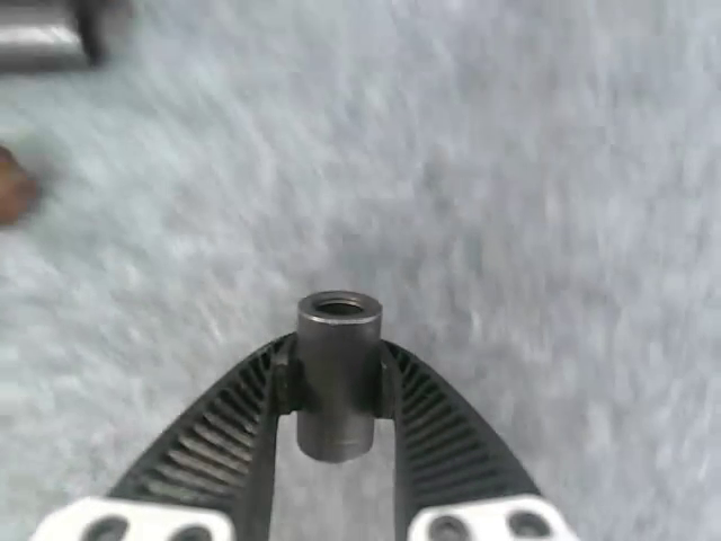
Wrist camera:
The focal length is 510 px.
How far off is the dark sleeve at 338,343 from the spot at pixel 135,433? (Unit: metres)
~0.063m

Please tell me whether the spot at pixel 337,244 or the dark sleeve at 338,343 is farther from the camera.
The spot at pixel 337,244

Compute the norm of the vector from the spot at pixel 471,85 to the spot at pixel 606,148. (Unit: metres)
~0.041m

What's the camera's distance to the spot at pixel 471,85? (Unit: metres)
~0.132m

What's the depth to the spot at pixel 326,260? (Unit: metres)
~0.132m

what depth is the spot at pixel 606,148 at
(Unit: metres)
~0.138m

